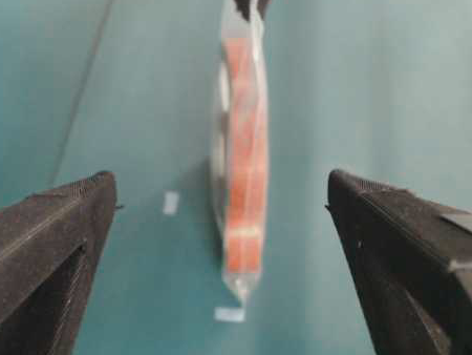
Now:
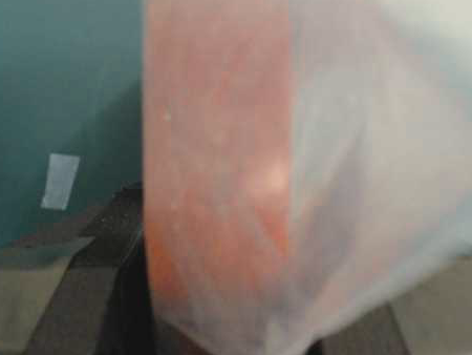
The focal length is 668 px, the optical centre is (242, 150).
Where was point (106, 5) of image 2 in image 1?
[189, 131]
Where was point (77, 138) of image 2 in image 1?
[178, 185]
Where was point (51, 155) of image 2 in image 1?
[168, 192]
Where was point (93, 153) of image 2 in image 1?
[186, 191]
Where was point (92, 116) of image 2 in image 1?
[184, 176]
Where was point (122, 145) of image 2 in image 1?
[197, 188]
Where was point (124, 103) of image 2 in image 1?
[198, 172]
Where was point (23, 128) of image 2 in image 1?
[155, 181]
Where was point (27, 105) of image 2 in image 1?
[157, 172]
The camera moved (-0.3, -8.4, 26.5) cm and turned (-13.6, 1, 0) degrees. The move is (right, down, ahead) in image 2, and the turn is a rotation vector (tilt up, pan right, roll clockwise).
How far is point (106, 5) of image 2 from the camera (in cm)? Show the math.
Match in image 1: (189, 131)
Lens distortion: small
Corrected for the turn = (189, 131) rotated by (13.6, -1, 0) degrees = (175, -32)
Parallax in x = 175 − 106 = 69 px
Pixels from centre = 175 − 242 = -67 px
Depth = (focal length × move right − pixels from centre × move ahead) / parallax = (668 × (-0.3) − (-67) × 26.5) / 69 = (-200.4 − (-1775.5)) / 69 = 1575.1 / 69 = 22.8 cm
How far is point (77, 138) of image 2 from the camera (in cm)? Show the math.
Match in image 1: (178, 185)
Lens distortion: small
Corrected for the turn = (178, 185) rotated by (13.6, -1, 0) degrees = (165, 25)
Parallax in y = 25 − 138 = -113 px
Pixels from centre = 25 − 150 = -125 px
Depth = (focal length × move down − pixels from centre × move ahead) / parallax = (668 × (-8.4) − (-125) × 26.5) / (-113) = (-5611.2 − (-3312.5)) / (-113) = -2298.7 / (-113) = 20.3 cm
